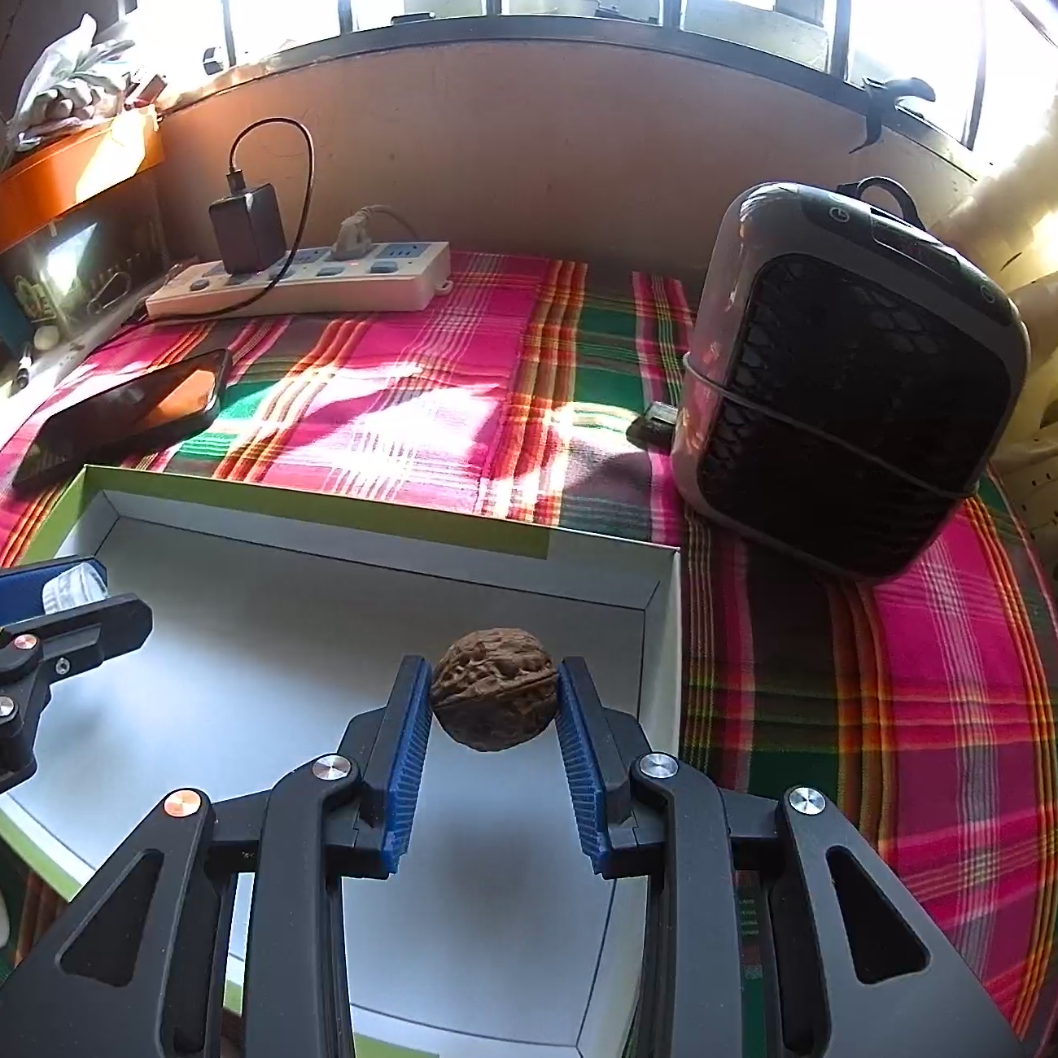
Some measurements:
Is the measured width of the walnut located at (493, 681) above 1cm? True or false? True.
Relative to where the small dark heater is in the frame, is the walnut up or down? Down.
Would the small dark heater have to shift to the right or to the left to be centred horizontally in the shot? Left.
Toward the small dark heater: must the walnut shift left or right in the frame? Right.
